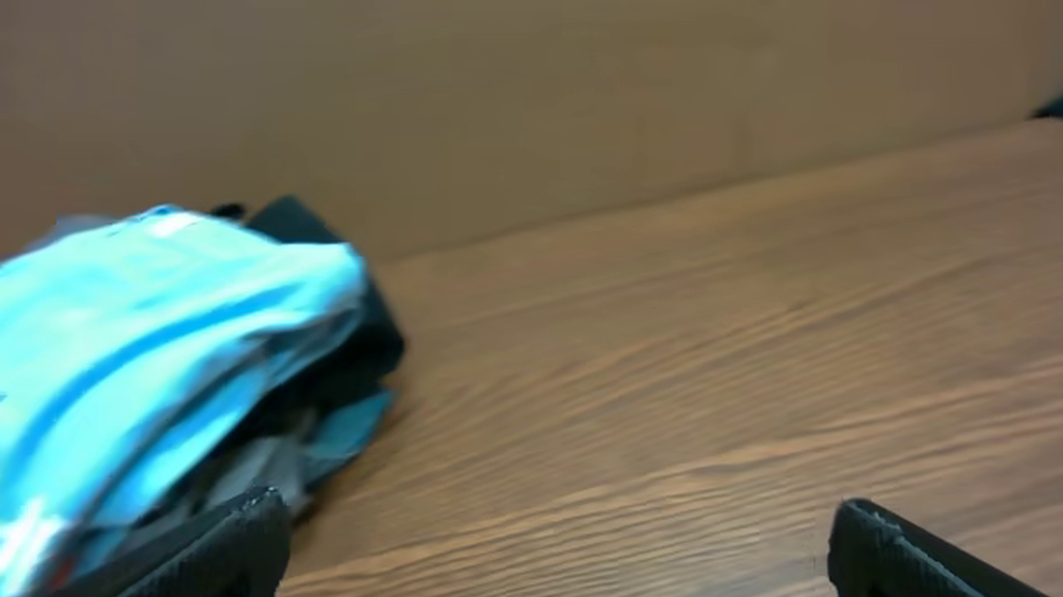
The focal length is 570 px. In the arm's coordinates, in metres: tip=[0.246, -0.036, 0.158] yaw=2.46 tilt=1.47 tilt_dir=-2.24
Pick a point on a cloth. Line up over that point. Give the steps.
Cloth: at (169, 313)
Going straight down, the gripper lands: below the picture
Offset right in the picture ≈ -0.182 m
Offset up in the picture ≈ 0.151 m
Picture right, in the arm's axes = (cos(yaw), sin(yaw)) = (cos(2.46), sin(2.46)) = (-0.777, 0.630)
Picture up, in the arm's axes = (-sin(yaw), cos(yaw)) = (-0.630, -0.777)
Move = offset right * picture right + offset up * picture up = -0.182 * (-0.777, 0.630) + 0.151 * (-0.630, -0.777) = (0.046, -0.232) m
Goal = tip + move = (0.246, -0.036) + (0.046, -0.232) = (0.292, -0.268) m
Length of the move = sqrt(0.046^2 + (-0.232)^2) = 0.237 m
Already lined up (within 0.02 m)? 0.237 >= 0.02, so no
